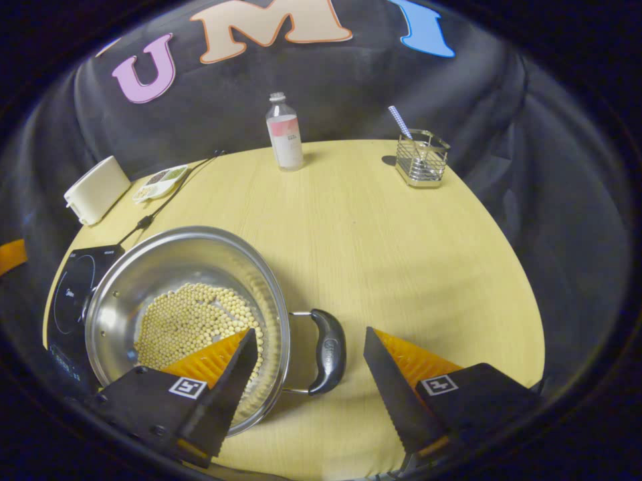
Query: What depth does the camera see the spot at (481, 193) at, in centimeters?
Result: 62.5
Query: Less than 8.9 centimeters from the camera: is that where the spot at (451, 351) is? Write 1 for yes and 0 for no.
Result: 0
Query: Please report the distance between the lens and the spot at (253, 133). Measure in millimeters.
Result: 527
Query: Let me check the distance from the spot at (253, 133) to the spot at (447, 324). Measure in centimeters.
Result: 65.5
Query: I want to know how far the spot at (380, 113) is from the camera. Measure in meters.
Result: 0.471
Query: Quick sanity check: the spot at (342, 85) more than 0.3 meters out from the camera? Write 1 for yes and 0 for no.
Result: 1
